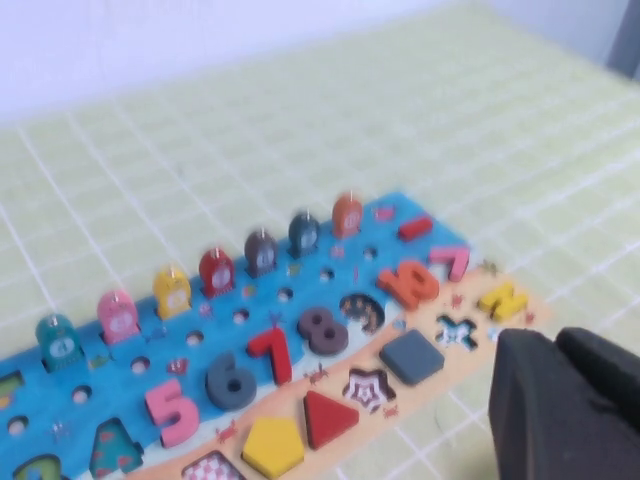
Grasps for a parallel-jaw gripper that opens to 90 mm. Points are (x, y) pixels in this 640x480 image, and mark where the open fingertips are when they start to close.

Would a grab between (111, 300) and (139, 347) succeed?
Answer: Yes

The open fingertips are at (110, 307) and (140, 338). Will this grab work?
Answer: Yes

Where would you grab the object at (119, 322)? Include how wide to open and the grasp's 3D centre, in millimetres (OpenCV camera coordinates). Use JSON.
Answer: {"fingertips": [[88, 317], [151, 336]], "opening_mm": 49, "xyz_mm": [-137, 55, 417]}

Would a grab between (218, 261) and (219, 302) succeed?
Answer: Yes

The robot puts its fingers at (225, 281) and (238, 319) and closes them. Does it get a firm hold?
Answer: No

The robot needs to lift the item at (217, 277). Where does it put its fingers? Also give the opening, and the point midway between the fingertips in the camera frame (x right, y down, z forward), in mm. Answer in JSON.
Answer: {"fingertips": [[172, 275], [262, 287]], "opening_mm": 69, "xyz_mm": [-78, 26, 454]}

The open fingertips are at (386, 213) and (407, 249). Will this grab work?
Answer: No

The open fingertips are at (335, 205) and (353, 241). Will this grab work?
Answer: Yes

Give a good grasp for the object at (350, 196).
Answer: [[319, 219], [374, 224]]

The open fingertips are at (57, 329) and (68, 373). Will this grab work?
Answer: Yes

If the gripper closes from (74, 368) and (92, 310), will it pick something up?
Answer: No

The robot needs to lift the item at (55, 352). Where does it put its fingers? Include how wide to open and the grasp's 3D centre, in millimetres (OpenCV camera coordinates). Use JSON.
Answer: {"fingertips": [[33, 346], [92, 352]], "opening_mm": 39, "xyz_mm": [-169, 67, 400]}

